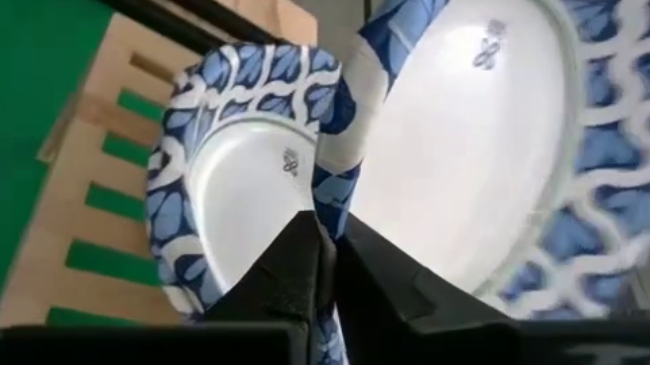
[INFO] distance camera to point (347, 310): 0.089 m
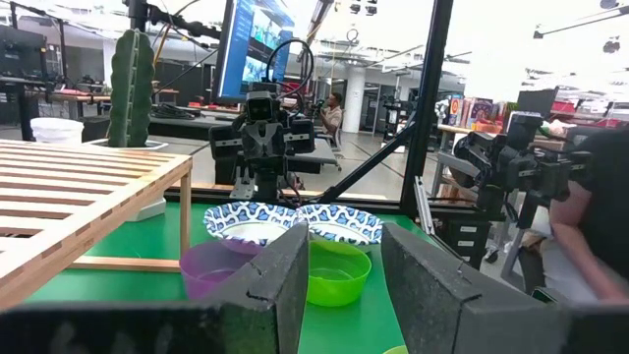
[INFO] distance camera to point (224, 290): 0.062 m
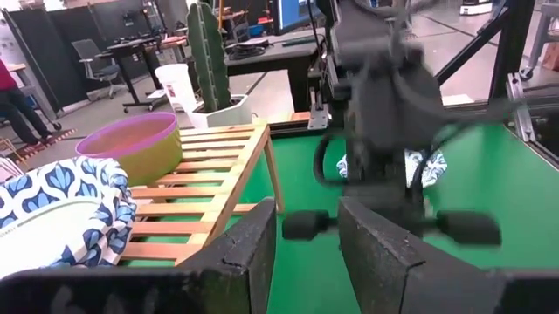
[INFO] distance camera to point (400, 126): 0.200 m
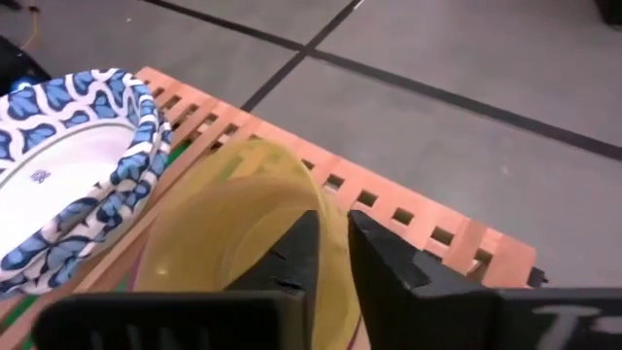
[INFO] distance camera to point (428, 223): 0.222 m
